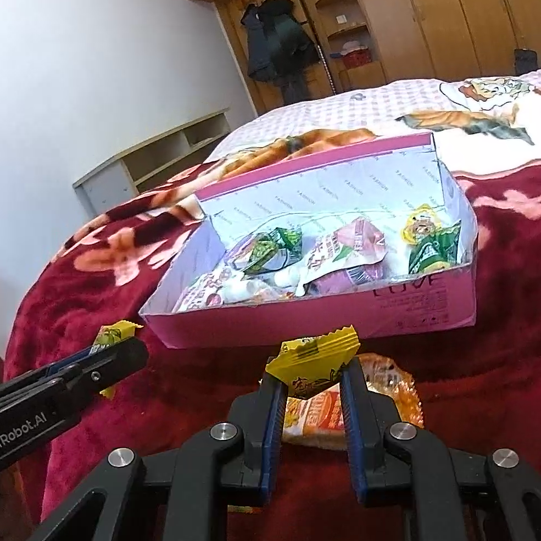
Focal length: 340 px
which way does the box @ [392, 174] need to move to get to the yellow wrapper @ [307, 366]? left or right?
left
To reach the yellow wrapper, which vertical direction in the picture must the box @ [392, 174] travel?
down
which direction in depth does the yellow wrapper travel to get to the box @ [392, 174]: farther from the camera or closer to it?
farther
